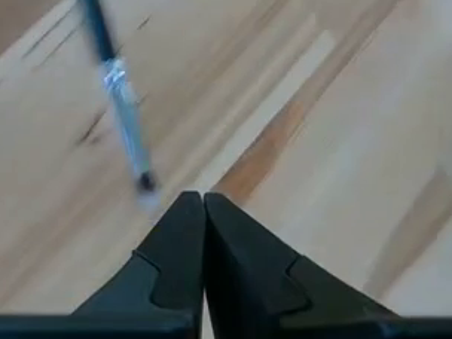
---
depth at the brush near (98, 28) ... 15 centimeters
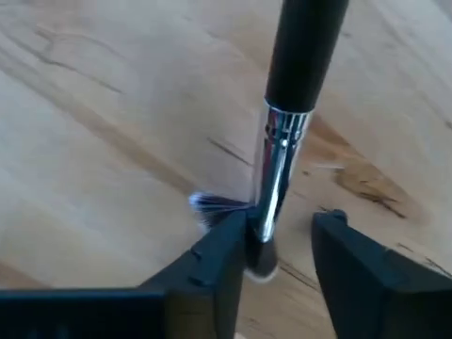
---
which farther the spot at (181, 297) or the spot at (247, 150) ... the spot at (247, 150)
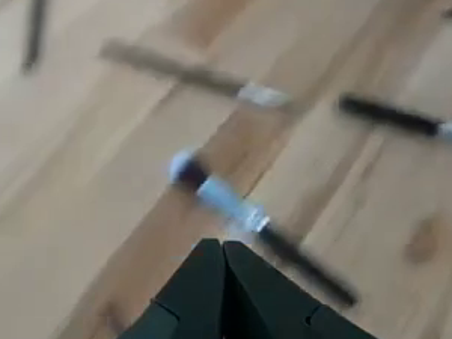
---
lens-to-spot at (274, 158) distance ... 33 centimeters
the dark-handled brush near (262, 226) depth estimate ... 31 centimeters
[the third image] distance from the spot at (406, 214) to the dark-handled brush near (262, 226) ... 10 centimeters
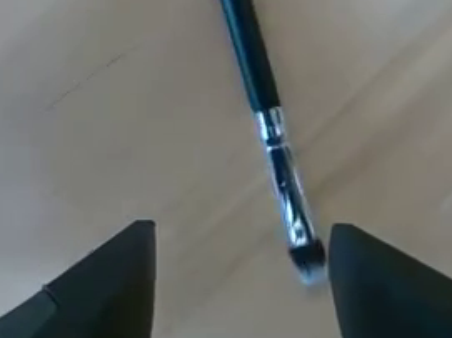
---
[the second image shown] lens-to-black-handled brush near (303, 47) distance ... 6 centimeters
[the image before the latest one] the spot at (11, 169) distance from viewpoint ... 30 centimeters
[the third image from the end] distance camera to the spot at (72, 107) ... 9 centimeters
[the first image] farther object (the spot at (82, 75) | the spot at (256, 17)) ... the spot at (256, 17)
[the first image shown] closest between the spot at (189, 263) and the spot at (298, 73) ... the spot at (189, 263)
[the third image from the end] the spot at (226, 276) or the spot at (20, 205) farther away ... the spot at (20, 205)
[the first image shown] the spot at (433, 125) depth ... 25 centimeters
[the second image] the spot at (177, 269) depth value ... 7 centimeters
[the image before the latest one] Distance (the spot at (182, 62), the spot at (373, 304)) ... 21 centimeters
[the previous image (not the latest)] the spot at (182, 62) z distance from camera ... 35 centimeters
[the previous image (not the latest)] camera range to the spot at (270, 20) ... 38 centimeters
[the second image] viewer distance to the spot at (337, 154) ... 9 centimeters
